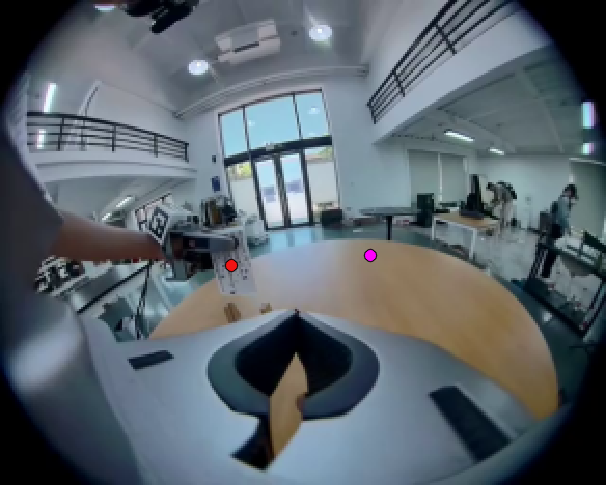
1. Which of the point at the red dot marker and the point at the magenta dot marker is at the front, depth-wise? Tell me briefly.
The point at the red dot marker is closer to the camera.
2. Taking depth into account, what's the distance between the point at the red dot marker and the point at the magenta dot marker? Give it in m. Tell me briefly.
They're about 0.44m apart.
